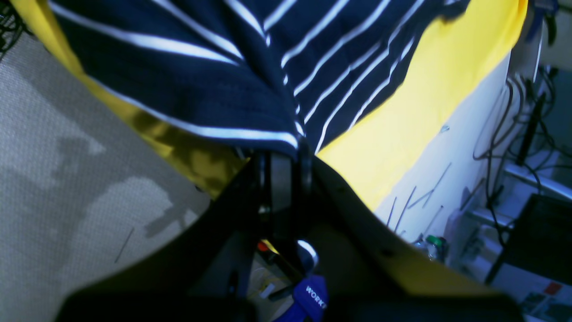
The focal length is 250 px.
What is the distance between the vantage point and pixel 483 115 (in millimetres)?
556

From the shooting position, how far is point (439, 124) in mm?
420

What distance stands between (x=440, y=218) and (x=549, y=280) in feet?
1.20

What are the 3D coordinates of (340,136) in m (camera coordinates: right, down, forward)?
(0.055, -0.026, 0.251)

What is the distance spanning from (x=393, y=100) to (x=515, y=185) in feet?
3.22

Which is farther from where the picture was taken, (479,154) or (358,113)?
(479,154)

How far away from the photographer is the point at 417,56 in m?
0.30

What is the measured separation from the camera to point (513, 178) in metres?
0.93

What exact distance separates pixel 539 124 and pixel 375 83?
1024mm

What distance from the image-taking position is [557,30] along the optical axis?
50.7cm

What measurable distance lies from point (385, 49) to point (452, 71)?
0.23m

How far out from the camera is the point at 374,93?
0.24 meters

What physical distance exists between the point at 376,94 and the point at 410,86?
0.11 metres

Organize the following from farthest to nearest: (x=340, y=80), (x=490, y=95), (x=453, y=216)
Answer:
(x=453, y=216) → (x=490, y=95) → (x=340, y=80)

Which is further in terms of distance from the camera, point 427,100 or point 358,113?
point 427,100

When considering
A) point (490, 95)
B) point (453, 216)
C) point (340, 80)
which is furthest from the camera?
point (453, 216)

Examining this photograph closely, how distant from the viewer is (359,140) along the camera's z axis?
29.1cm

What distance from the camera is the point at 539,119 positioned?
2.788 ft

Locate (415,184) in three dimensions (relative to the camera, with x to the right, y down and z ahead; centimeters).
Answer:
(23.8, 4.2, 45.2)

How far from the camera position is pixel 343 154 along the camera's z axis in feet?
0.92

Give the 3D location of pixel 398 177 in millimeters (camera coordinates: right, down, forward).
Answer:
(181, 27, 397)

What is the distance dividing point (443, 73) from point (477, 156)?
43.0 centimetres

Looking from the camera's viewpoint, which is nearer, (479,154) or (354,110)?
(354,110)
